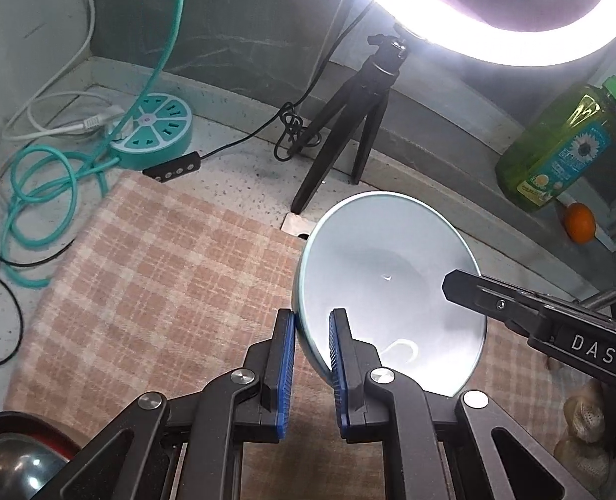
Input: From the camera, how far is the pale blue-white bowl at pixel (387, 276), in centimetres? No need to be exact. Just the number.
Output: 17
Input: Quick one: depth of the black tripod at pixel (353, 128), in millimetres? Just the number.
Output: 264
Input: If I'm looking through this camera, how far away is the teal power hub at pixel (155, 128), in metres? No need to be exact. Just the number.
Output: 0.30
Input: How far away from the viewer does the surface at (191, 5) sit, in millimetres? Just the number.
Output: 245
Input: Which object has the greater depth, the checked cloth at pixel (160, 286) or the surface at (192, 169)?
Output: surface at (192, 169)
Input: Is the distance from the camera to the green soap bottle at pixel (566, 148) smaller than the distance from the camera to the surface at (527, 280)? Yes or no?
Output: yes
